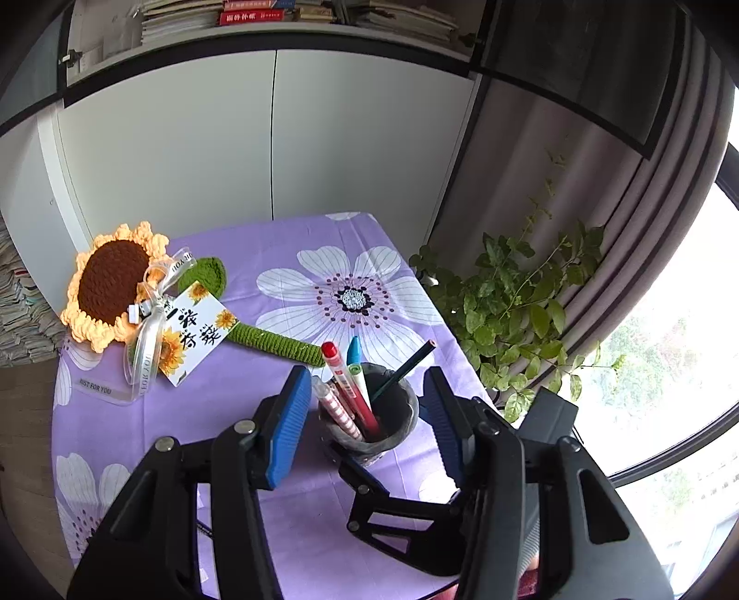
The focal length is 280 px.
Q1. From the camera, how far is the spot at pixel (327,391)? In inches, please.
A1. Depth: 6.5 inches.

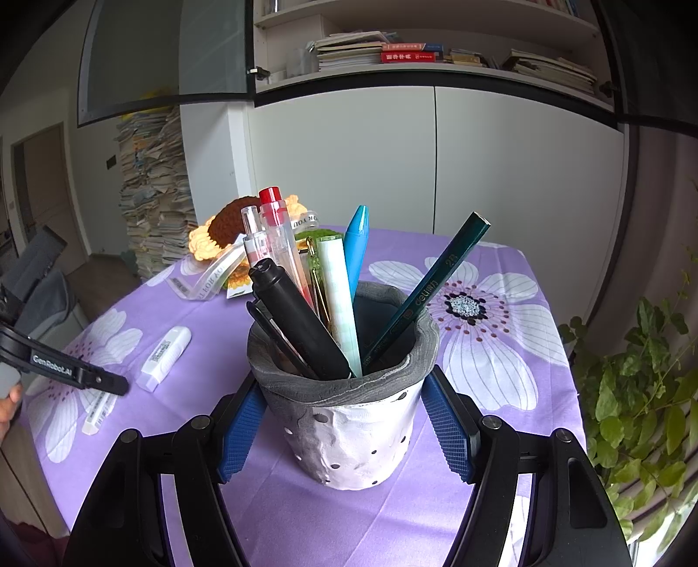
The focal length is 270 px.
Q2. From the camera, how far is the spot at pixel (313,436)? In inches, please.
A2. Depth: 3.5 inches.

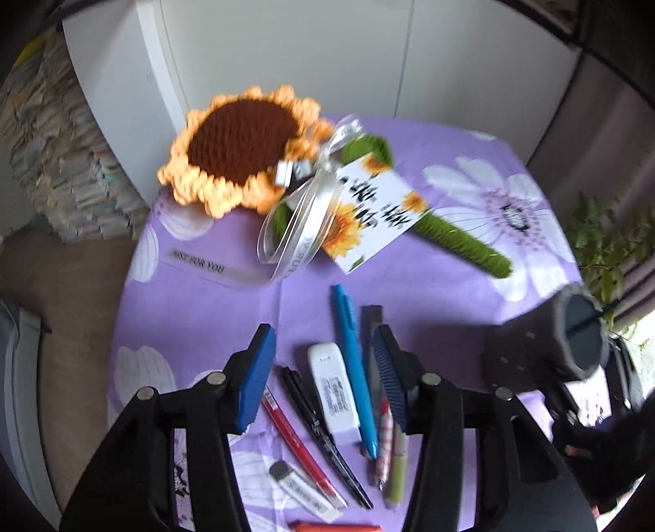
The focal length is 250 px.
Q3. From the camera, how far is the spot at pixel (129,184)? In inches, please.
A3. Depth: 25.7 inches.

